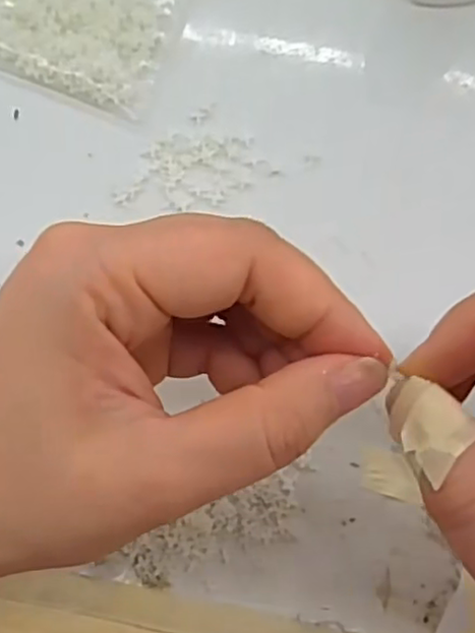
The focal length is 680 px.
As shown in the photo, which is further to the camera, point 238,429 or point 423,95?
point 423,95

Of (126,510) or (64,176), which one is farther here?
(64,176)

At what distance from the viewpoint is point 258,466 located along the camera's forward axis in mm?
146

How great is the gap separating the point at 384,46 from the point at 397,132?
35 millimetres

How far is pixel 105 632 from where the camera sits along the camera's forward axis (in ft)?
0.66

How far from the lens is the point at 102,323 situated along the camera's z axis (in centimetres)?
14.5

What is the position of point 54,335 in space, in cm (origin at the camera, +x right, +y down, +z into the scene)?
(-3.9, 0.5, 14.1)

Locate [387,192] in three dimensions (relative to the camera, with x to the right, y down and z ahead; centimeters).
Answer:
(5.2, -4.1, 26.7)

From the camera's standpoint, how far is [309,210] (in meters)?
0.26

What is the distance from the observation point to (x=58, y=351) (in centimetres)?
14.1

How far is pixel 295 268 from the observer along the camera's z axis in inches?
6.11

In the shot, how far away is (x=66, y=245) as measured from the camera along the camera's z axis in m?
0.15

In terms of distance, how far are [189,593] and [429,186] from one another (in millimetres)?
169

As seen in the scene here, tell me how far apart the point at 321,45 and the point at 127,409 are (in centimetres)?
19.0

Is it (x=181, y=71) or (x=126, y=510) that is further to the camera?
(x=181, y=71)

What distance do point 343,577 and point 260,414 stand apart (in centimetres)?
10.6

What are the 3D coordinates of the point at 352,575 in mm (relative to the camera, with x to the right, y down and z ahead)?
(39, 88, 223)

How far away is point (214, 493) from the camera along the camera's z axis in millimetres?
144

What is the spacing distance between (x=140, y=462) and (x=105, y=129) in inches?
6.33

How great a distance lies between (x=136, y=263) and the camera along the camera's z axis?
14.6 centimetres

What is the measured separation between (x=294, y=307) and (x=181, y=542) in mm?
102
